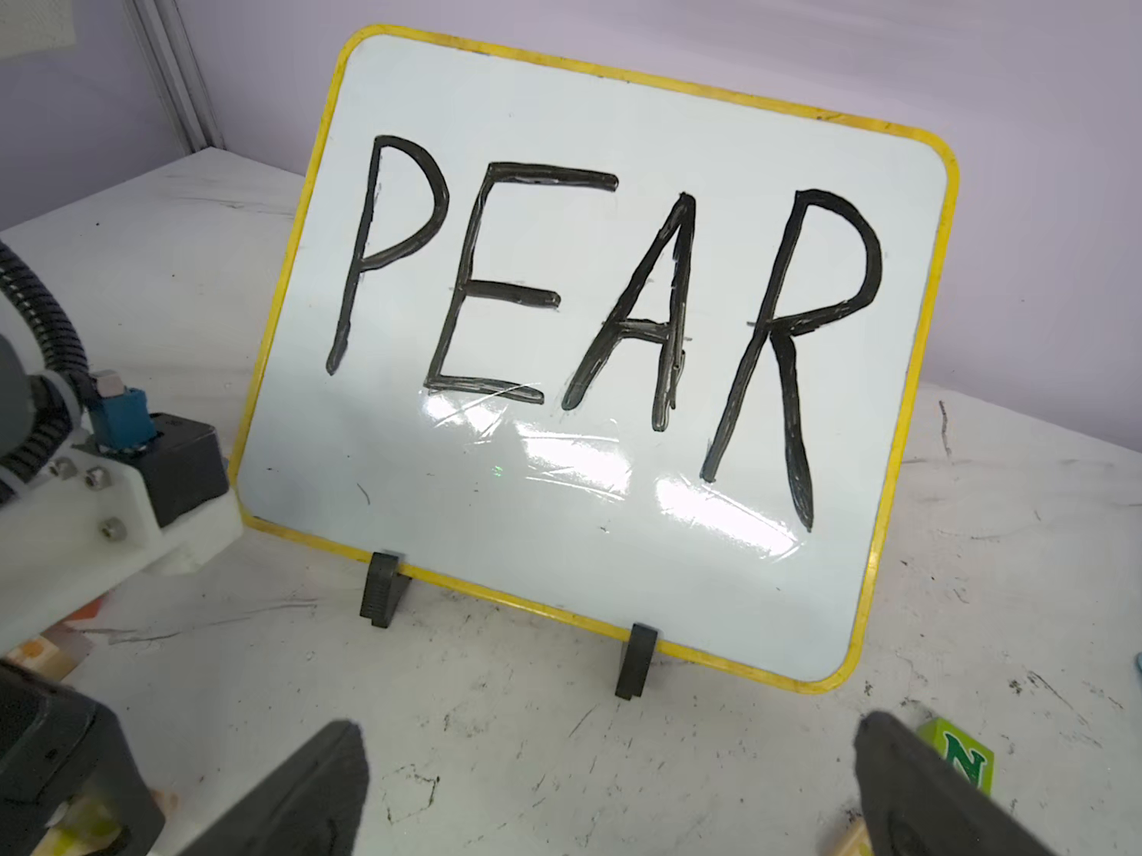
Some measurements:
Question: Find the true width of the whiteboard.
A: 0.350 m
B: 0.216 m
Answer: A

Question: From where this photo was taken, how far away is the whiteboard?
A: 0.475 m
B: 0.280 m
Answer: B

